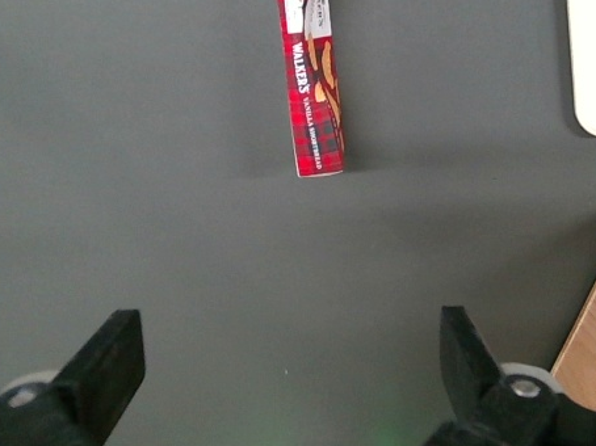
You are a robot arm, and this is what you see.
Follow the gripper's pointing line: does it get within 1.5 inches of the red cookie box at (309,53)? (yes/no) no
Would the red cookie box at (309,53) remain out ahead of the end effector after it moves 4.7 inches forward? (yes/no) yes
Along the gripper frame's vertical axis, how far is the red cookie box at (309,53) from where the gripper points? up by 3.4 inches
